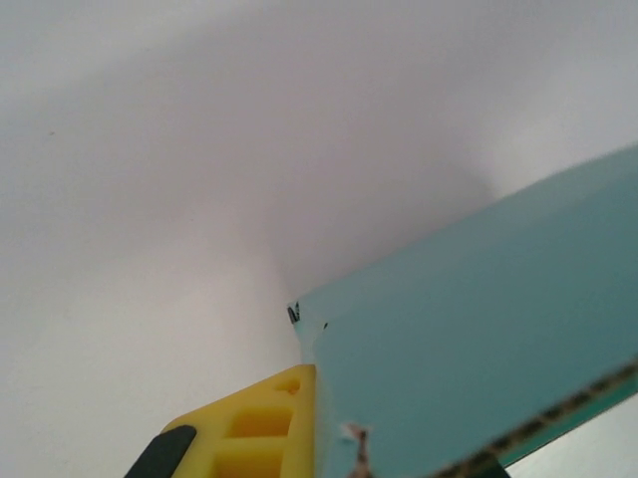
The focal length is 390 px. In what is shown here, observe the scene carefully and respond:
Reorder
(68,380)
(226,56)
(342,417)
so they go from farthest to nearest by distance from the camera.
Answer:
(226,56) → (68,380) → (342,417)

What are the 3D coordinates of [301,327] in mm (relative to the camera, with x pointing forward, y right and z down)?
(229, -8, 52)

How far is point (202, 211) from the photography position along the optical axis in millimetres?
232

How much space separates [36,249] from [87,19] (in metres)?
0.146

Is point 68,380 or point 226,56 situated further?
point 226,56

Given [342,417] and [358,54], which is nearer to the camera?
[342,417]

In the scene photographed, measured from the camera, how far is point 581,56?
0.264 meters

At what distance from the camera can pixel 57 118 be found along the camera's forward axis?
0.233 m

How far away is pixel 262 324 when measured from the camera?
227mm

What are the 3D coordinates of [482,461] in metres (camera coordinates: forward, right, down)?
(0.055, 0.024, 0.032)

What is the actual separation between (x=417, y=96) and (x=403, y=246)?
98mm

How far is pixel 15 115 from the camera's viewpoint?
23.1 centimetres

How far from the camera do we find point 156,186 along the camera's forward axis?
232 mm

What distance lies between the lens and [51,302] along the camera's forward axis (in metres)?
0.220

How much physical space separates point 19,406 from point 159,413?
0.247 ft

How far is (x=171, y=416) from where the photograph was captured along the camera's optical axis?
0.713ft

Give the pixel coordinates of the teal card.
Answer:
(478,348)

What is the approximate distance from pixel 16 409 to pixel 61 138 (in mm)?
155
